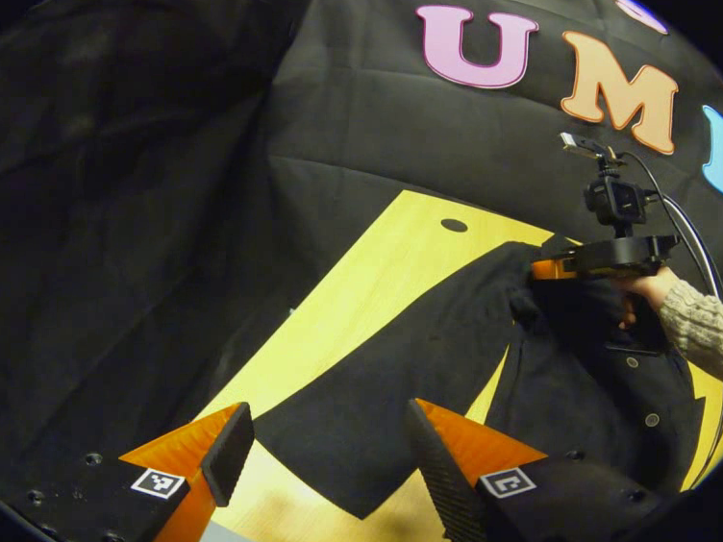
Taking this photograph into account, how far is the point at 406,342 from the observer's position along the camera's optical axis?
291 millimetres

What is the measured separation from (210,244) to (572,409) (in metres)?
0.738

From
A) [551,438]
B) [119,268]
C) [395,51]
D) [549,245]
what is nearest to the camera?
[551,438]

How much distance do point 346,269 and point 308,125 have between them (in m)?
0.617

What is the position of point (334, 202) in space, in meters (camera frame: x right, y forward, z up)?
(-0.078, 0.867, 0.228)

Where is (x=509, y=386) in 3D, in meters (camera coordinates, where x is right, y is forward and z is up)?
(0.147, 0.253, -0.126)

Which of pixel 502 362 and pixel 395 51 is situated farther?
pixel 395 51

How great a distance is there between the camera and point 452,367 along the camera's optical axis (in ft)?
0.881

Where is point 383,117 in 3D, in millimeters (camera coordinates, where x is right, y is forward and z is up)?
(67, 727, 470)

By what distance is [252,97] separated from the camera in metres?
0.635

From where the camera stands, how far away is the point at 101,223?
1.095ft

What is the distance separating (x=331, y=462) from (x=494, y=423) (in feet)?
0.478

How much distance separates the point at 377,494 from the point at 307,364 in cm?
14.7

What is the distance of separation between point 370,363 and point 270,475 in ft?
0.467

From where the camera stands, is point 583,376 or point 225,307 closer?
point 583,376

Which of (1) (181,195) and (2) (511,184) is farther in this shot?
(2) (511,184)

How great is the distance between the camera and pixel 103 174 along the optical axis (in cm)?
31.1

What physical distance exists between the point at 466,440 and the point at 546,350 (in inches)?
10.25

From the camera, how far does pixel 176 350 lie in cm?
54.8

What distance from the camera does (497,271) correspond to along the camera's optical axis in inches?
16.14

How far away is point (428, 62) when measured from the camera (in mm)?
618

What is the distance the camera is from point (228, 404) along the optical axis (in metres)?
0.214

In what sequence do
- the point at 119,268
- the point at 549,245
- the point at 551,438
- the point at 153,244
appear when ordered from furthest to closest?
the point at 549,245, the point at 153,244, the point at 119,268, the point at 551,438
